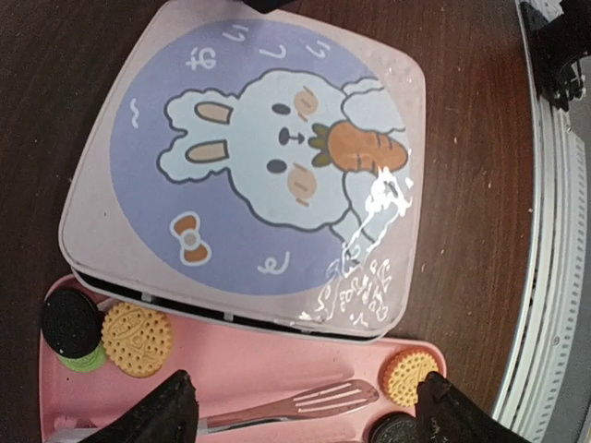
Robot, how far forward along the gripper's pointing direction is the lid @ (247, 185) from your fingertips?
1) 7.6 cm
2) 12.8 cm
1) 7.6 cm
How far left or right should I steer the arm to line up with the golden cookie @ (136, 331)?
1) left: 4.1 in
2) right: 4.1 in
1) left: 4.1 in
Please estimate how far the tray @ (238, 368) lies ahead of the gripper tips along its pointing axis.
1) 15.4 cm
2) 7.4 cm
2) 7.4 cm
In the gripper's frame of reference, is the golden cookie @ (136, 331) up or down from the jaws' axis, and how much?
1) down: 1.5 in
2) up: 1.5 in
1) down: 1.5 in
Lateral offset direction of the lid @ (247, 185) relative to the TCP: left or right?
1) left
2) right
1) left
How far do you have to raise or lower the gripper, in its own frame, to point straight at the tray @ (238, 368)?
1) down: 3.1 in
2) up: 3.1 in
1) down: 3.1 in
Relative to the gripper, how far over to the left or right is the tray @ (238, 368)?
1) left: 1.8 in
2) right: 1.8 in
1) left: 1.8 in
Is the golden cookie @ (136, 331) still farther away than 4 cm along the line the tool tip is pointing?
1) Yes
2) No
1) Yes
